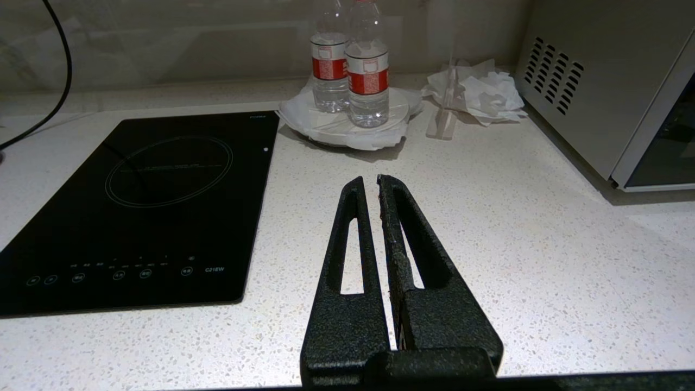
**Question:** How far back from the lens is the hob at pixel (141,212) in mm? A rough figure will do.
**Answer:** About 482 millimeters.

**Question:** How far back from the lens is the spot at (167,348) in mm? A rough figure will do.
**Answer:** About 336 millimeters.

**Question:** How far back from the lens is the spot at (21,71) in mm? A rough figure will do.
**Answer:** About 695 millimeters.

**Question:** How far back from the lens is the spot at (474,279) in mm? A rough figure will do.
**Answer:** About 386 millimeters.

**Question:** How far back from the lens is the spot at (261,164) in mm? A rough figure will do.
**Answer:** About 562 millimeters.

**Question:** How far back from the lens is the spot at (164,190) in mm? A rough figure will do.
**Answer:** About 517 millimeters.

